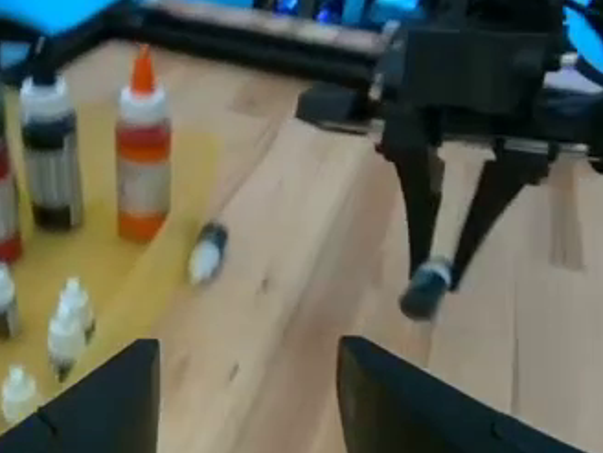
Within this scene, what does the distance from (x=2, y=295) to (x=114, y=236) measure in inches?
4.44

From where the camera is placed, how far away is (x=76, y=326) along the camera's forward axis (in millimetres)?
261

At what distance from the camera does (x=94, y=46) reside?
0.65 meters

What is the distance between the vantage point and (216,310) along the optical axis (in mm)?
346

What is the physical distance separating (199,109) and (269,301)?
0.27 metres

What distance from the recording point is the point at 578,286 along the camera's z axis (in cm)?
42.4

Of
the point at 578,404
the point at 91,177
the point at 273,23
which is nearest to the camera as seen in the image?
the point at 578,404

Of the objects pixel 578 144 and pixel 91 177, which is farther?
pixel 91 177

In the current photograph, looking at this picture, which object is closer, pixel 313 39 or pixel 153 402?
pixel 153 402

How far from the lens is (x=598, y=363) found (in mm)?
364

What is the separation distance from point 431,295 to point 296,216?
0.476 feet

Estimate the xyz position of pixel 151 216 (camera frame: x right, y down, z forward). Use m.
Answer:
(-0.096, -0.007, 0.373)

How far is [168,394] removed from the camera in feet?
0.95

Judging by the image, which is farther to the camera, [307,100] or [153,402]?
[307,100]

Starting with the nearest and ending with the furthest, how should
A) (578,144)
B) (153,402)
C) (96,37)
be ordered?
(153,402) < (578,144) < (96,37)

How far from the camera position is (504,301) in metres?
0.40

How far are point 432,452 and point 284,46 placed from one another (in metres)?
0.66

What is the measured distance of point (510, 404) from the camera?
326 millimetres

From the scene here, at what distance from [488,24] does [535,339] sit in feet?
0.59

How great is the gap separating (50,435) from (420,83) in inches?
9.73

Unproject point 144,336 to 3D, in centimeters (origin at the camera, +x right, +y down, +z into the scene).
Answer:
(-8.7, 6.0, 31.8)

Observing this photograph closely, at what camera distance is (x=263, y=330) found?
339 mm

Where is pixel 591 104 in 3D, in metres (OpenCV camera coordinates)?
(0.132, -0.056, 0.307)
